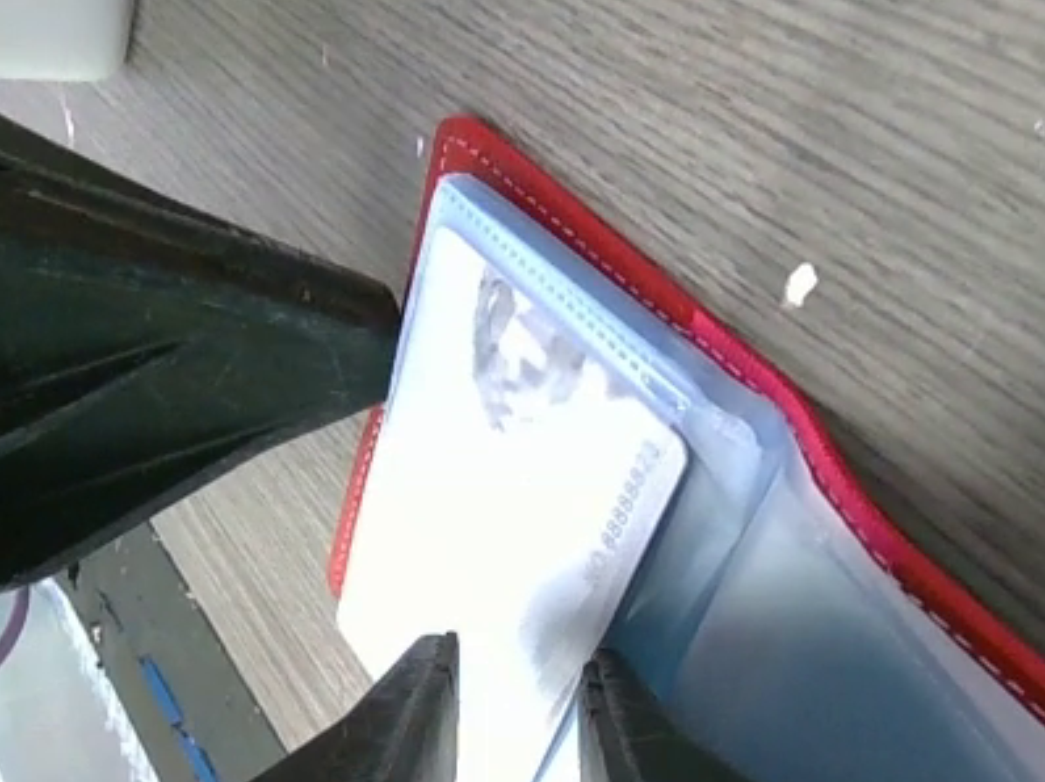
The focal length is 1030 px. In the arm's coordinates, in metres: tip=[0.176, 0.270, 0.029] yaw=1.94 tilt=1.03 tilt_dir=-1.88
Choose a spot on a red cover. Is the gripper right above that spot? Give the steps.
Red cover: at (473, 150)
Going straight down, the gripper lands at: (562, 646)
Offset right in the image ≈ -0.028 m
Offset up in the image ≈ 0.071 m
Image right, in the arm's axes = (cos(yaw), sin(yaw)) = (cos(1.94), sin(1.94)) = (-0.361, 0.933)
Image up, in the arm's axes = (-sin(yaw), cos(yaw)) = (-0.933, -0.361)
Move = offset right × image right + offset up × image up = -0.028 × (-0.361, 0.933) + 0.071 × (-0.933, -0.361) = (-0.056, -0.052) m
New position = tip + move = (0.176, 0.270) + (-0.056, -0.052) = (0.120, 0.218) m
Distance to move = √((-0.056)² + (-0.052)²) = 0.076 m
Lined up (within 0.02 m)? 0.076 ≥ 0.02, so no
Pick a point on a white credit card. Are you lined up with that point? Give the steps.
White credit card: at (521, 484)
Going straight down, the gripper lands at: (562, 646)
Offset right in the image ≈ -0.008 m
Offset up in the image ≈ 0.024 m
Image right, in the arm's axes = (cos(yaw), sin(yaw)) = (cos(1.94), sin(1.94)) = (-0.361, 0.933)
Image up, in the arm's axes = (-sin(yaw), cos(yaw)) = (-0.933, -0.361)
Move = offset right × image right + offset up × image up = -0.008 × (-0.361, 0.933) + 0.024 × (-0.933, -0.361) = (-0.020, -0.016) m
New position = tip + move = (0.176, 0.270) + (-0.020, -0.016) = (0.156, 0.254) m
Distance to move = √((-0.020)² + (-0.016)²) = 0.026 m
Lined up (within 0.02 m)? 0.026 ≥ 0.02, so no
